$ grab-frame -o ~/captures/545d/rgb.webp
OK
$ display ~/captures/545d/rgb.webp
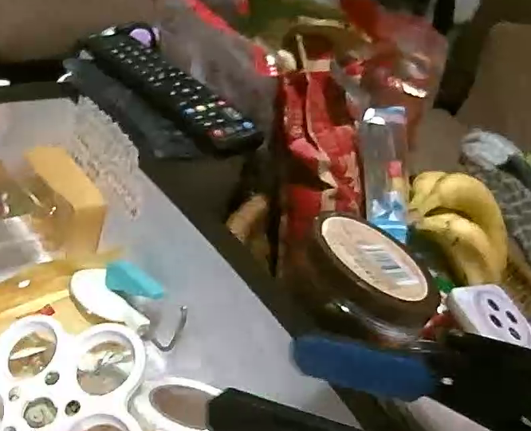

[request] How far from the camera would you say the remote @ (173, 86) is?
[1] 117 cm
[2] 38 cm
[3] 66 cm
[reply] [2] 38 cm
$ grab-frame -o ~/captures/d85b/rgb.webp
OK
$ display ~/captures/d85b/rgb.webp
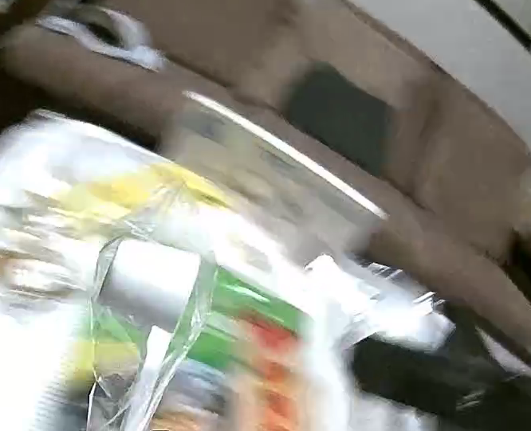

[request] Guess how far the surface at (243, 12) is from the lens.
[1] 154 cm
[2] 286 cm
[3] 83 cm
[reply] [1] 154 cm
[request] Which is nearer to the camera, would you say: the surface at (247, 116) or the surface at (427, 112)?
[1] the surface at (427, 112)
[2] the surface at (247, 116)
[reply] [2] the surface at (247, 116)
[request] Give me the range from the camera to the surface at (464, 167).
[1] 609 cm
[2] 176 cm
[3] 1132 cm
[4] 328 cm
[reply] [2] 176 cm
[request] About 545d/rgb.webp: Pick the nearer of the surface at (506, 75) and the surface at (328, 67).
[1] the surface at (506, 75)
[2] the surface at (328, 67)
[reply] [2] the surface at (328, 67)
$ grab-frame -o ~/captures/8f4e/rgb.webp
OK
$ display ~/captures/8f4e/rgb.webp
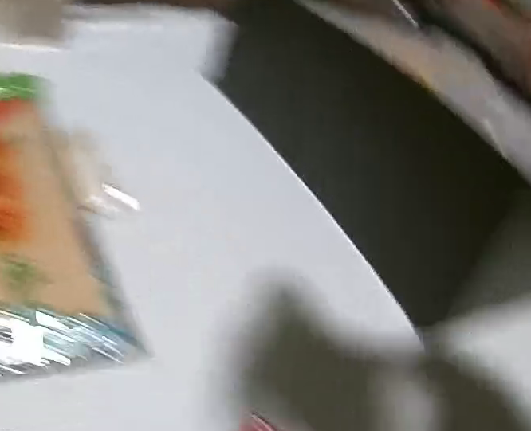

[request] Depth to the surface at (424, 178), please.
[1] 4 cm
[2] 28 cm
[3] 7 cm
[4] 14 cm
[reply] [2] 28 cm
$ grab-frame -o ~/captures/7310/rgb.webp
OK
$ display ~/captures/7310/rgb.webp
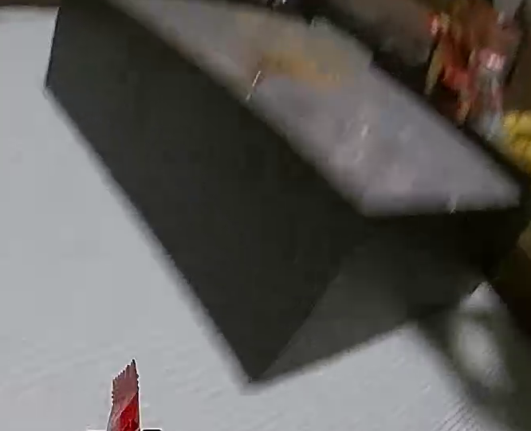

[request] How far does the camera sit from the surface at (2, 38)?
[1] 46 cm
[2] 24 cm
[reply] [1] 46 cm
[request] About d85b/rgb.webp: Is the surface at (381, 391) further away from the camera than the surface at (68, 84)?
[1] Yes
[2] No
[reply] [2] No
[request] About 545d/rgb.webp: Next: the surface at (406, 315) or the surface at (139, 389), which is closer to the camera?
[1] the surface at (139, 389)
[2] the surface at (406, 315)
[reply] [1] the surface at (139, 389)
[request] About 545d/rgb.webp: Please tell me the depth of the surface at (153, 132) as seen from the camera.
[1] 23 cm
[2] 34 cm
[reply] [2] 34 cm
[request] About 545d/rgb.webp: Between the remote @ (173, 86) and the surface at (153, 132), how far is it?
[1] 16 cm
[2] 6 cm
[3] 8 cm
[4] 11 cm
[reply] [2] 6 cm
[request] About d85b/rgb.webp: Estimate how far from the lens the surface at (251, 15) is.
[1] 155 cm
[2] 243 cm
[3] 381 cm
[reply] [1] 155 cm
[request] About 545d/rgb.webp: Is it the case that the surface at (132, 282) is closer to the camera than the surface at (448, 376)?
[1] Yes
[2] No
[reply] [2] No
